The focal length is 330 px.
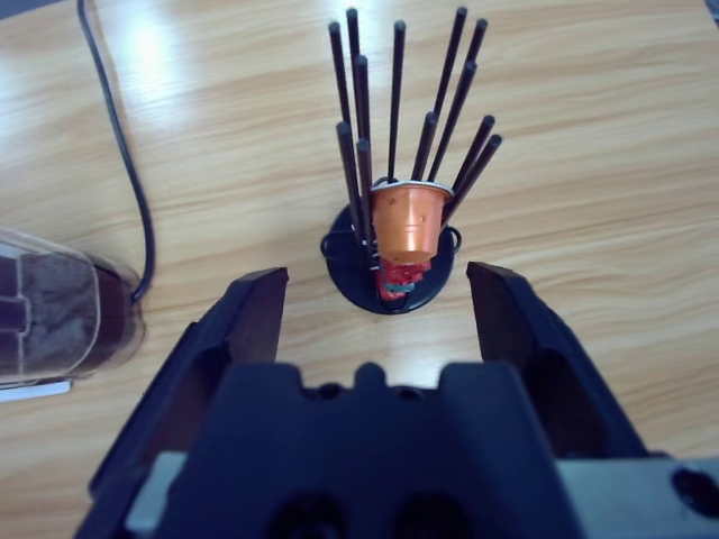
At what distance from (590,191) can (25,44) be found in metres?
0.603

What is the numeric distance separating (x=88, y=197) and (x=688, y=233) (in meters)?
0.547

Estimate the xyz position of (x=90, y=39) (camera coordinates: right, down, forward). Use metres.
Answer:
(-0.282, -0.249, 0.324)

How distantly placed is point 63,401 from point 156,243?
0.153m

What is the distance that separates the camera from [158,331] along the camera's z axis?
28.4cm

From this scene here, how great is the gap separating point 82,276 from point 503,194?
13.24 inches

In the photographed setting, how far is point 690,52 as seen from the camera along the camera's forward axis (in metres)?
0.324

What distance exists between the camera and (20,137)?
1.037 feet

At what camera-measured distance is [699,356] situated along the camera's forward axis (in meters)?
0.276

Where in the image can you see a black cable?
[121, 145]

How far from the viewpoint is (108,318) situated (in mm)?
243

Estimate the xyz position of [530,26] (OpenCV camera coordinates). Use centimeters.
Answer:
(16.2, -26.0, 32.9)

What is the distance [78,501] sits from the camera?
26.0cm

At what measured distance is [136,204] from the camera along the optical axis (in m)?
0.302

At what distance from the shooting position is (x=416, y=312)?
0.284m

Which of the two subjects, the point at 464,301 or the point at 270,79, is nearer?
the point at 464,301

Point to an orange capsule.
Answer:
(404,221)

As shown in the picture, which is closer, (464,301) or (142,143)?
(464,301)

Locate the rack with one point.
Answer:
(393,241)
